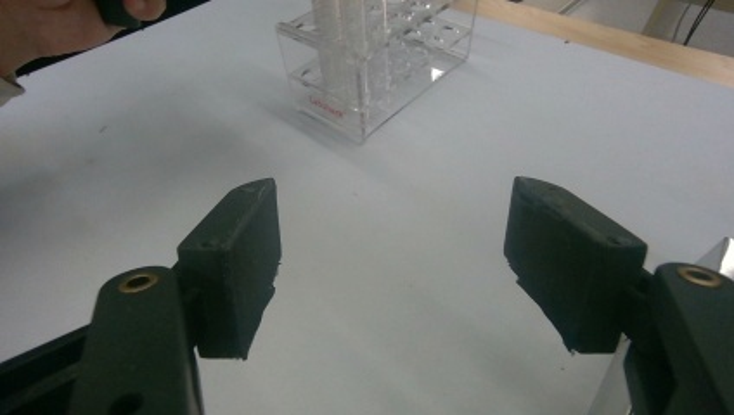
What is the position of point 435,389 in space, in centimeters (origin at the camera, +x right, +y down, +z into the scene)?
(3.3, 8.8, 18.0)

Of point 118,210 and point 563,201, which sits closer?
point 563,201

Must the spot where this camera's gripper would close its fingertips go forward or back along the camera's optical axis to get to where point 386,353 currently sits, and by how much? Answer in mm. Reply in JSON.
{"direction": "forward", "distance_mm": 79}

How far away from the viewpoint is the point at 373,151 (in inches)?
11.34

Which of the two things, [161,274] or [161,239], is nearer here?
[161,274]

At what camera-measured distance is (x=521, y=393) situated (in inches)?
6.97

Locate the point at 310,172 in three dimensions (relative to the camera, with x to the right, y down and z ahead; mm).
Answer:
(-41, -26, 277)

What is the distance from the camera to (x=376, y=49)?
0.821 ft

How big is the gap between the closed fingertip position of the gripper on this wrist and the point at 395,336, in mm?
105

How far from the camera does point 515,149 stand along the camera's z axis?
0.924 ft

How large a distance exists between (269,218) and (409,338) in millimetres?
131

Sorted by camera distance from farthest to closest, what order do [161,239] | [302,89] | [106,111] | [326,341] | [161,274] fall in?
[106,111] > [302,89] > [161,239] > [326,341] > [161,274]

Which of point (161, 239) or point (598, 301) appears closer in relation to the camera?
point (598, 301)

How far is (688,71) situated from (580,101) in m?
0.153

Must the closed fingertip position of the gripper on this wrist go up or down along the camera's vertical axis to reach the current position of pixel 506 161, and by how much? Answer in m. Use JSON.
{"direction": "up", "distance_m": 0.040}

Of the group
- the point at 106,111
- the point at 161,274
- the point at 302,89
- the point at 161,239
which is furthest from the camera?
the point at 106,111

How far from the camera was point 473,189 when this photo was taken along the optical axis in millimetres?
259

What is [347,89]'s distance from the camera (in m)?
0.264

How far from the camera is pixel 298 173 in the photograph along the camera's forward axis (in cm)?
27.7

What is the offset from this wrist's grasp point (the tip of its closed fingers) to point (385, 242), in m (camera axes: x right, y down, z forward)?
(0.003, 0.016, 0.122)

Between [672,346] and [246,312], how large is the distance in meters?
0.074

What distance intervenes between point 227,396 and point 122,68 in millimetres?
361

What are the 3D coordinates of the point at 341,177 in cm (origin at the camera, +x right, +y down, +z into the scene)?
(-1.8, -2.2, 27.2)

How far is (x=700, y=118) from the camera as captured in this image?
0.293m

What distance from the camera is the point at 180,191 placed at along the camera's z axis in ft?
0.888

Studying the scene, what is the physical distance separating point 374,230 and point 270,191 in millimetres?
150

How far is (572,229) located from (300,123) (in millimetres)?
266
